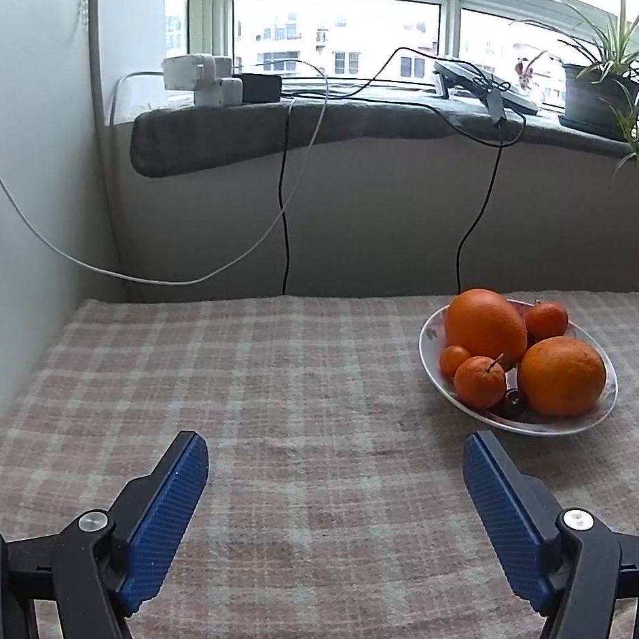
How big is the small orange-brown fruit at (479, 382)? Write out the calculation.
Real size ≈ 3.6 cm
Edges: (477, 356), (482, 408)
Size in the image = sqrt((482 - 477)^2 + (408 - 356)^2) = 52 px
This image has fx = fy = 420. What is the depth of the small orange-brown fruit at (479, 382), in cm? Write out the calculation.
Depth = focal length * real size / size in the image = 420 * 3.6 / 52 = 29.1 cm
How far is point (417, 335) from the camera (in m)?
0.40
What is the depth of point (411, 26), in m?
1.03
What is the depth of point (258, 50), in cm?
105.9
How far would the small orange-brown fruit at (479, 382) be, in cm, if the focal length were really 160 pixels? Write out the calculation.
Depth = focal length * real size / size in the image = 160 * 3.6 / 52 = 11.1 cm
